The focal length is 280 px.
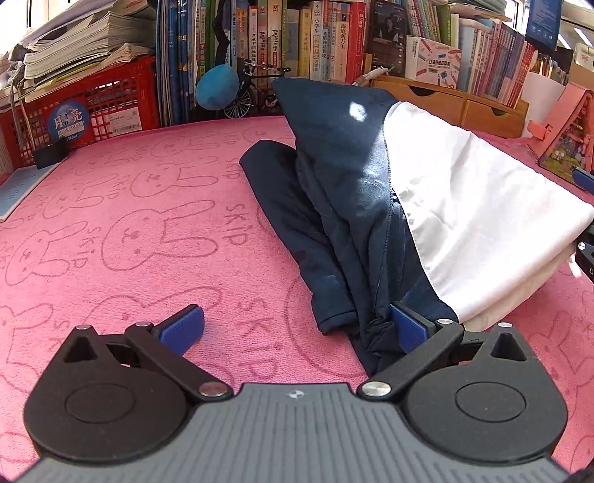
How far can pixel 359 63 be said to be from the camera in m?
0.414

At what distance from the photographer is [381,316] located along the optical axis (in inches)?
5.11

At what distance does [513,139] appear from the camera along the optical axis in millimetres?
520

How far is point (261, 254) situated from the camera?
0.195 meters

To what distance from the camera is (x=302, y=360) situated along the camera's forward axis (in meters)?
0.138

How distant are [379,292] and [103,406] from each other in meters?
0.126

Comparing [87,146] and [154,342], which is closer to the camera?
[154,342]

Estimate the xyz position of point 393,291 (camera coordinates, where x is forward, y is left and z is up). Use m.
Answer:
(0.138, -0.051, -0.026)

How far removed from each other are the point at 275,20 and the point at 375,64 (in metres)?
0.207

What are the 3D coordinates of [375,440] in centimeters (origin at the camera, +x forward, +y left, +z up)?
(4.4, -1.6, -4.0)

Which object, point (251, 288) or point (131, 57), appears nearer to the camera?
point (251, 288)

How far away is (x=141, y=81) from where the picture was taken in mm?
338

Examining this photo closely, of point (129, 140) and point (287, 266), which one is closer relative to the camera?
point (287, 266)

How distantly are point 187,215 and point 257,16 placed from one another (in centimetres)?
38.5

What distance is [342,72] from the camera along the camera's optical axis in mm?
451

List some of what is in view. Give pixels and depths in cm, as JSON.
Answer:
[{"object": "pink rabbit mat", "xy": [149, 208], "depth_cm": 23.4}]

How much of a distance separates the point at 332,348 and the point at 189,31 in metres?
0.469

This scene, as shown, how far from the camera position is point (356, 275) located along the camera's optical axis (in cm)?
14.8
